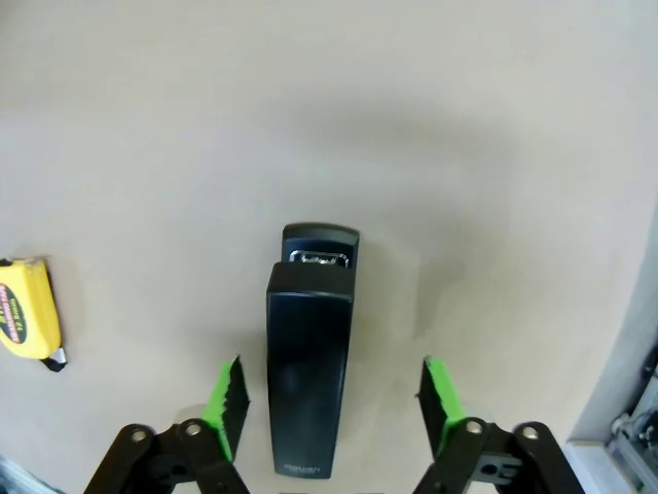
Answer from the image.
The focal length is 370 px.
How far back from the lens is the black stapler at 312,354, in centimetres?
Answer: Roughly 15.5 cm.
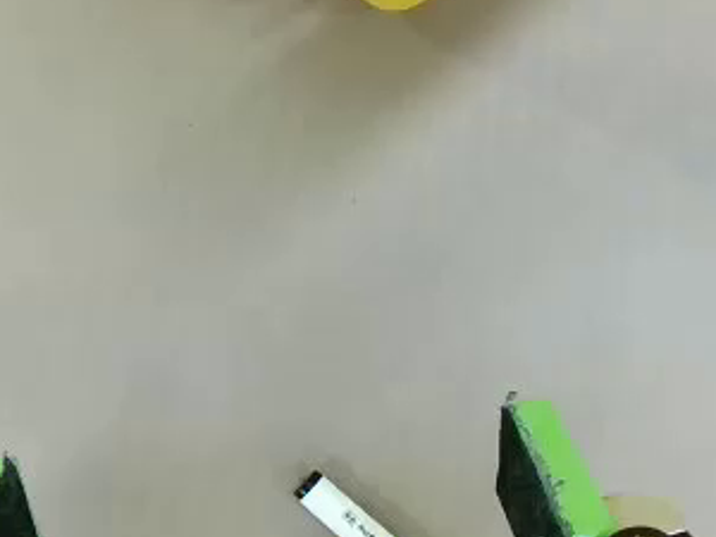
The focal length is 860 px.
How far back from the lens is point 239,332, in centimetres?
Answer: Roughly 24.5 cm.
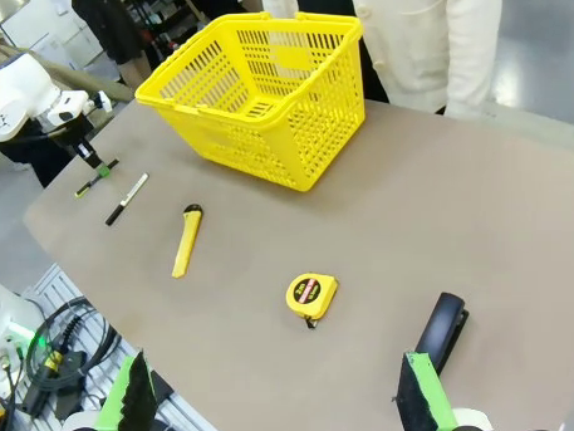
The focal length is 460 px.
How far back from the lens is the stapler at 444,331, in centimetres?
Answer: Roughly 45.6 cm.
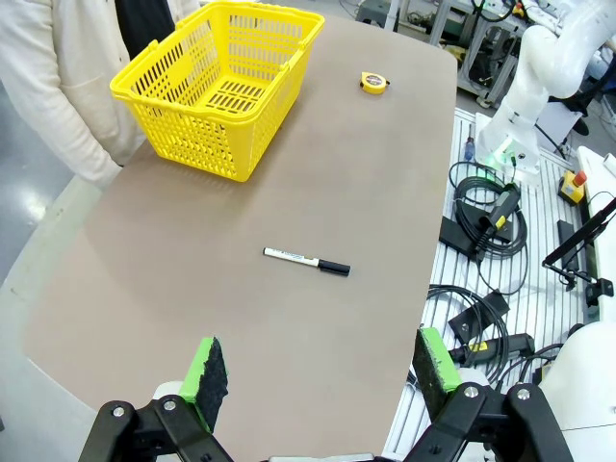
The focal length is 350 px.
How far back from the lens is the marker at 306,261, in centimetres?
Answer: Roughly 53.6 cm.
